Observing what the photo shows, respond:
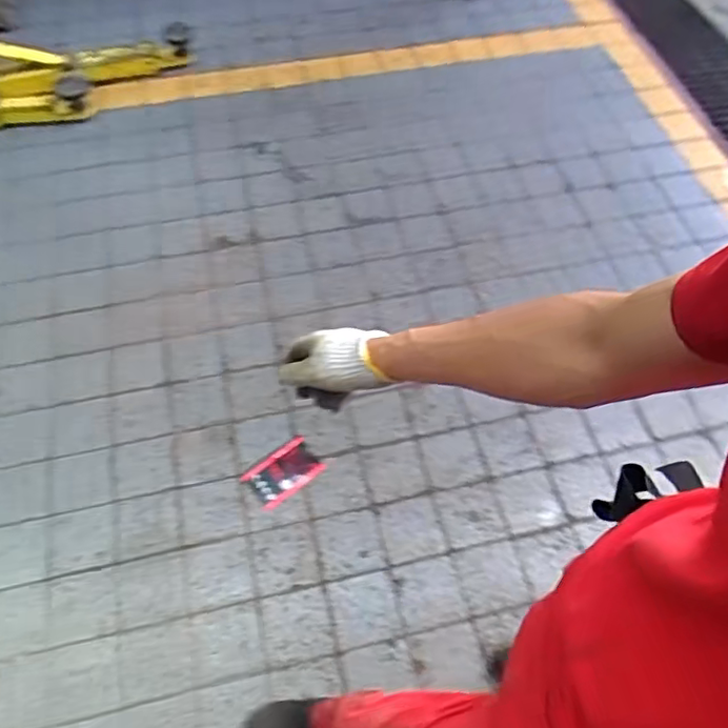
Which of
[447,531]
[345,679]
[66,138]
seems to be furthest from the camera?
[66,138]

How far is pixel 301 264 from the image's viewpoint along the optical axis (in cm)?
197.8

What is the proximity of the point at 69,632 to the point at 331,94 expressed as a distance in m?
1.914

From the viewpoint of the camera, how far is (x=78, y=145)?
2276mm

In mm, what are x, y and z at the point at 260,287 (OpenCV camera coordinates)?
(-315, -232, 1916)

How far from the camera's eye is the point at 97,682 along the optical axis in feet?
4.433

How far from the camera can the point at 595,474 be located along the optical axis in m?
1.601

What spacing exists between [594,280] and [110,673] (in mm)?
1711

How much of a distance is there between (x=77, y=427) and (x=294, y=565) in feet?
2.263

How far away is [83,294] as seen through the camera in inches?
74.10

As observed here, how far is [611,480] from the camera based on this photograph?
1585 mm

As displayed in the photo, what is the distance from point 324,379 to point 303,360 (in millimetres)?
44

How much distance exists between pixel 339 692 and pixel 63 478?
2.832ft

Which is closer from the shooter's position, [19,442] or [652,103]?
[19,442]

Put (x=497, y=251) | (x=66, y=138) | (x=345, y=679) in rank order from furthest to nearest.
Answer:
(x=66, y=138)
(x=497, y=251)
(x=345, y=679)

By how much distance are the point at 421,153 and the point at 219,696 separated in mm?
1732

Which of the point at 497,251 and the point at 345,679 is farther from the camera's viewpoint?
the point at 497,251

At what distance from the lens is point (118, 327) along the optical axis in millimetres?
1813

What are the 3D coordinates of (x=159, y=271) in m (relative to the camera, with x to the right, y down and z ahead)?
(-0.632, -0.284, 1.945)

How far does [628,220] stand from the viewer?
2.082 metres

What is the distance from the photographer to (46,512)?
1.557m

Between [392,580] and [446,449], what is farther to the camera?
[446,449]

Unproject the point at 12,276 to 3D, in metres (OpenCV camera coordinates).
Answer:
(-1.059, -0.264, 1.895)
